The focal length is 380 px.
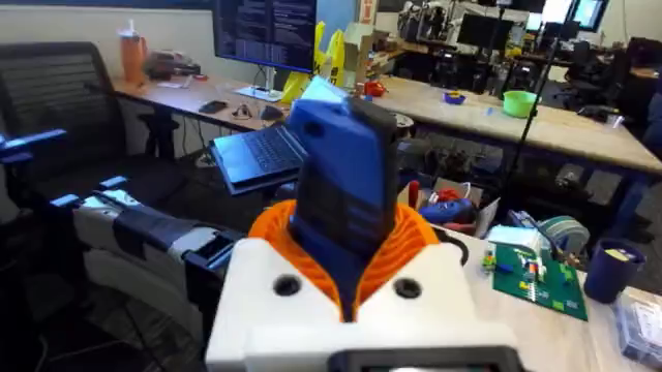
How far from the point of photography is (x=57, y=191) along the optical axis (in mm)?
1619

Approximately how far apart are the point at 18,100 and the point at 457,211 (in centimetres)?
180.4

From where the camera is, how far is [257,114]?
177.6 cm

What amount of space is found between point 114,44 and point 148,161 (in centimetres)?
76.1

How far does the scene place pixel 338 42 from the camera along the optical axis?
187.9 centimetres

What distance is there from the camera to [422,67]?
14.594 feet

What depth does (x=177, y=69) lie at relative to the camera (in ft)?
7.400

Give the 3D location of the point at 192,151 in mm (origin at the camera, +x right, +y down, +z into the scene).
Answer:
(-1134, -231, 3007)

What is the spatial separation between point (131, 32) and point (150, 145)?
0.597 meters

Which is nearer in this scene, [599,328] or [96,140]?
[599,328]

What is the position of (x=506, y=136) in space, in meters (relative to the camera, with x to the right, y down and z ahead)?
(0.899, -0.229, 1.992)

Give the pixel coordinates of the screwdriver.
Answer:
[341, 196]

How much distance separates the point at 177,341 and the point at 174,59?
1.600 meters

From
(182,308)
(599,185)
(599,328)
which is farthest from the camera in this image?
(599,185)

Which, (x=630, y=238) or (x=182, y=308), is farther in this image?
(x=630, y=238)

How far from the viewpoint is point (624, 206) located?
1.932 m

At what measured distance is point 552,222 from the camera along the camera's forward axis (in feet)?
3.391

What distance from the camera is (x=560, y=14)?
564.8 cm
